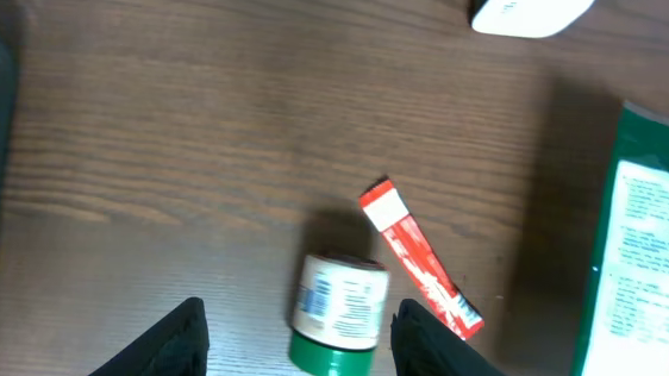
Is the green packet on the left or right of the gripper as seen in the photo? right
In the approach direction, what's the distance between the fingertips and the green packet? No need to be exact. 0.14m
